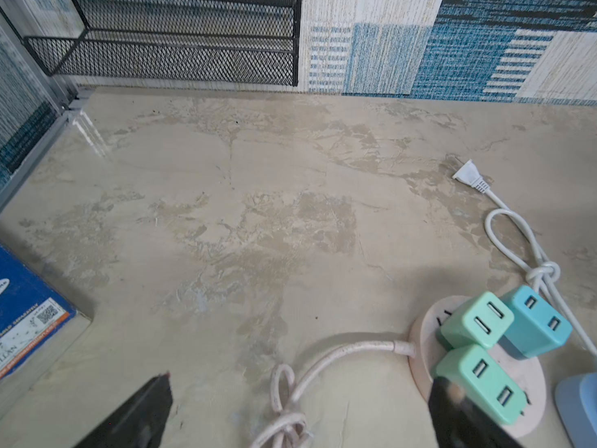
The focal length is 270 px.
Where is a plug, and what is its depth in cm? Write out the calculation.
Pixel: (479, 322)
Edge pixels: (454, 347), (500, 301)
Apparent size = √((500 - 454)² + (347 - 301)²) = 65 px
Real size ≈ 4.8 cm
Distance = focal length · real size / apparent size = 270 · 4.8 / 65 = 19.9 cm
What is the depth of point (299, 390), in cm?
22.0
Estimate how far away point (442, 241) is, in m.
0.33
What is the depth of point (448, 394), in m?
0.08
